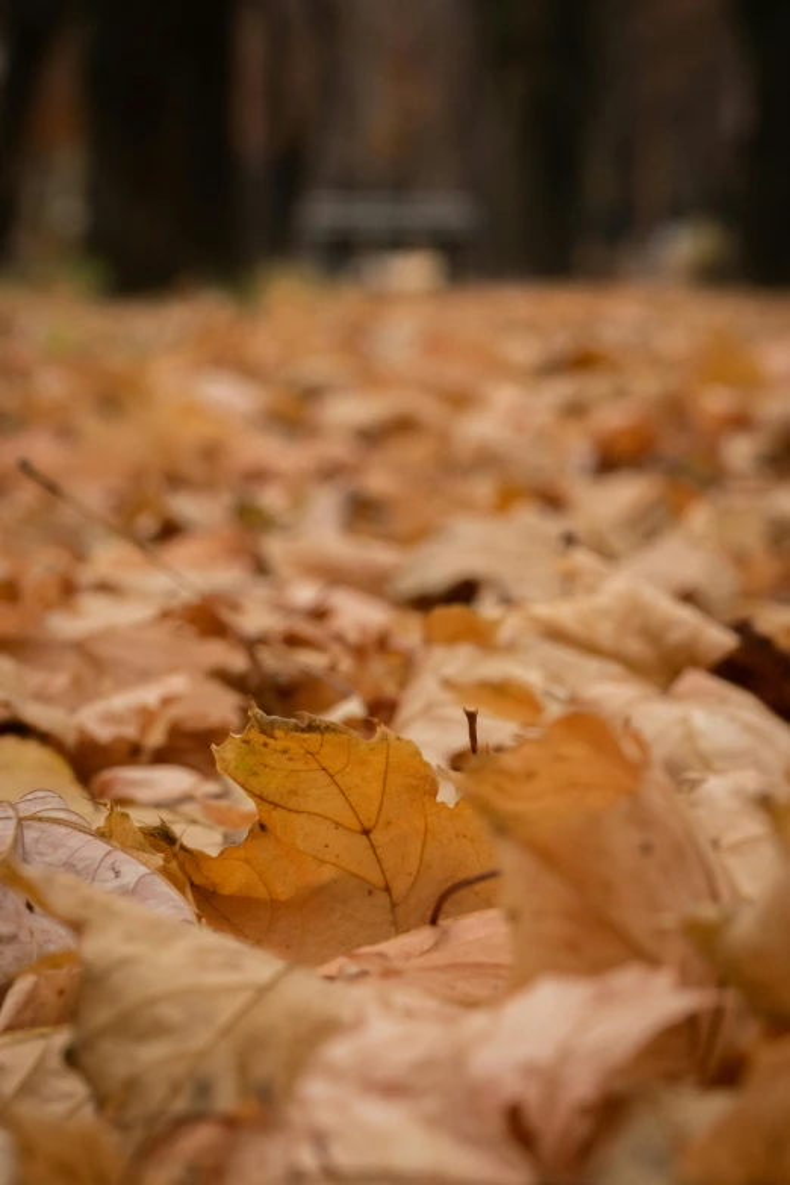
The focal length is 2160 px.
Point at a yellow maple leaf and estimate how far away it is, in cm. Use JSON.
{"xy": [335, 840], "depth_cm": 64.7}
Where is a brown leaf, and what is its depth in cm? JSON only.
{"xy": [179, 1011], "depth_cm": 53.2}
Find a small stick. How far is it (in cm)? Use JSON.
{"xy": [106, 525], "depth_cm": 93.4}
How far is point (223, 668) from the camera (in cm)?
90.3
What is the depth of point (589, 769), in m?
0.560
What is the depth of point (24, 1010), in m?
0.590
